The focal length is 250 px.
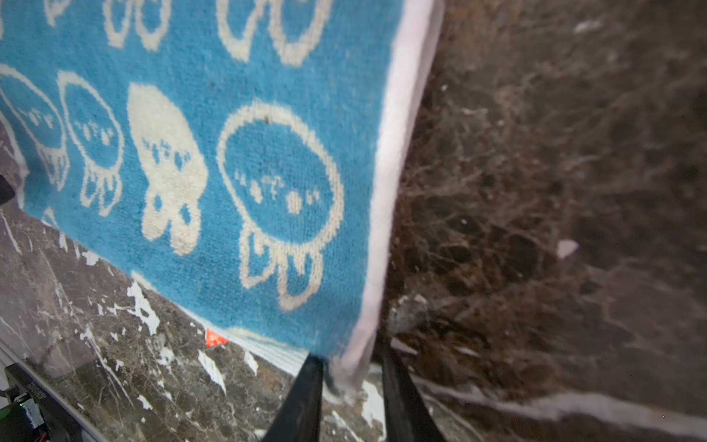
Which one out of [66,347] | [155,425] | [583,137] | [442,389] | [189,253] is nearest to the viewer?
[583,137]

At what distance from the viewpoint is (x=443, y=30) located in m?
0.070

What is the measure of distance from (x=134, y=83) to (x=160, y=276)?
3.22 inches

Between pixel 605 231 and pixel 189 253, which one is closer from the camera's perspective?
pixel 605 231

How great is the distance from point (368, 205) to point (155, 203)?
102 millimetres

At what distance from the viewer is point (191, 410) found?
0.171m

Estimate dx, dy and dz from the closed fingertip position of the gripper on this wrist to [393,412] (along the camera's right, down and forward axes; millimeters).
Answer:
(13, 2, -22)

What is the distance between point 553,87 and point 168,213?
0.145 metres

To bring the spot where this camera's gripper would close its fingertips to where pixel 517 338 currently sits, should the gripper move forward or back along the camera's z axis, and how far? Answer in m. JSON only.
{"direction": "back", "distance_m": 0.018}

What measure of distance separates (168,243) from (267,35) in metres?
0.097

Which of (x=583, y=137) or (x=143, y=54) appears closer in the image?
(x=583, y=137)

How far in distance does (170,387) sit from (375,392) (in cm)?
16.6

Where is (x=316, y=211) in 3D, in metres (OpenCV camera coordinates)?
(-0.012, -0.003, 0.084)

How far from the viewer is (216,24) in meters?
0.077

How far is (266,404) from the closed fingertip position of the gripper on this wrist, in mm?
75

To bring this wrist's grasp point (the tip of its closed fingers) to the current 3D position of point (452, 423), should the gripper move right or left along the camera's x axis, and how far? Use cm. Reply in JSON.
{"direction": "right", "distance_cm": 3.8}

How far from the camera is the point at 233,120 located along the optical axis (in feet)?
0.273

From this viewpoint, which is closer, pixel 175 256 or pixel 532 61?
pixel 532 61

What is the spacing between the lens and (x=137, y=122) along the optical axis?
0.105 metres

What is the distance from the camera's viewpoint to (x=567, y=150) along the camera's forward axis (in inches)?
2.51

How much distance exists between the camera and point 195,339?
0.152 m

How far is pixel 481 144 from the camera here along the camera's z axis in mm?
71

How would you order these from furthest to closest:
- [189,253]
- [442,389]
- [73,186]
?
1. [73,186]
2. [189,253]
3. [442,389]

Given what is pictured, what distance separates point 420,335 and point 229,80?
104 mm

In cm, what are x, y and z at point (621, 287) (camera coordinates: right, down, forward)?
(7.0, 1.6, 6.4)

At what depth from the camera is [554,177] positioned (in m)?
0.066

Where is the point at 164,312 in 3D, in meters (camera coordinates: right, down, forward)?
(-0.122, 0.055, 0.161)
